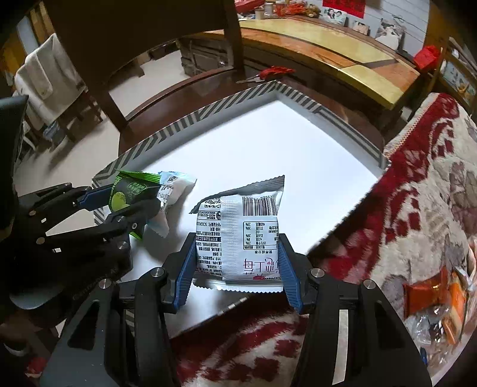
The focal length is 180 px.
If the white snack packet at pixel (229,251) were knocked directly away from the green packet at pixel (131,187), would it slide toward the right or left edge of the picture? right
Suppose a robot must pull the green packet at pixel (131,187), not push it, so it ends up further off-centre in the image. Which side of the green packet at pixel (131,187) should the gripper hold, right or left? left
